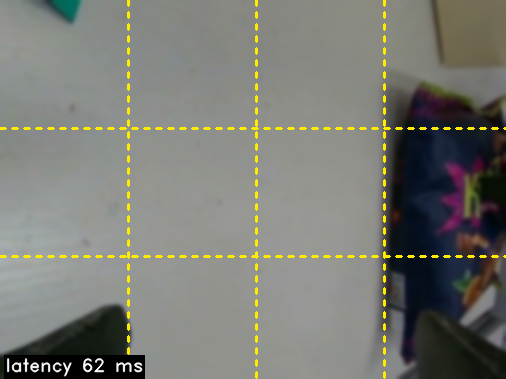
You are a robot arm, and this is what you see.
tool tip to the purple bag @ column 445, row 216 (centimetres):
32
